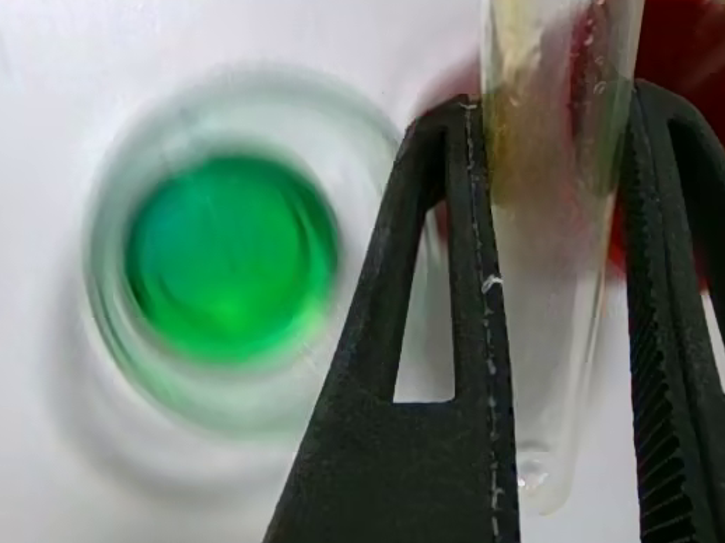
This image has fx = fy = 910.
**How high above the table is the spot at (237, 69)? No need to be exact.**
Its height is 0.00 meters.

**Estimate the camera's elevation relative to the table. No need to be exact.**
The camera is at 0.25 meters.

